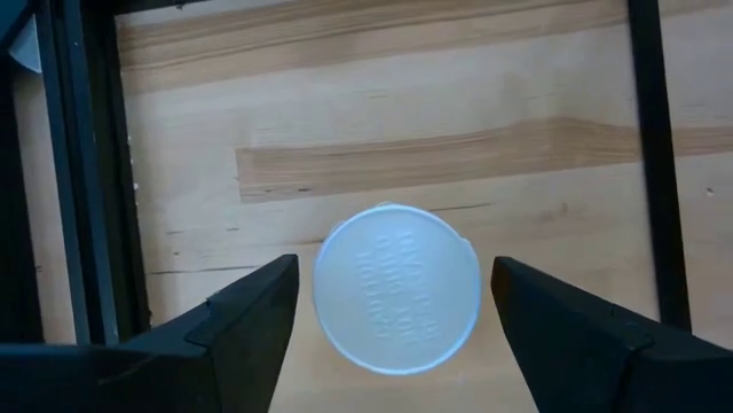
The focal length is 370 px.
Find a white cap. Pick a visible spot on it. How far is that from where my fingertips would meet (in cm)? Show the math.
Where the fingertips would meet: pixel (403, 275), depth: about 11.0 cm
White cap: pixel (395, 273), depth: about 10.0 cm
Ahead = object depth - fingertip depth = 10.0 - 11.0 = -1.0 cm
Right of the fingertips: about -0.3 cm
Down from the fingertips: about -0.2 cm
Distance = sqrt(ahead^2 + right^2 + down^2) = sqrt((-1.0)^2 + (-0.3)^2 + (-0.2)^2) = 1.1 cm
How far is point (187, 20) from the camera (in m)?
0.18
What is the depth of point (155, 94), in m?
0.18
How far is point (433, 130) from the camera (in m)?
0.17
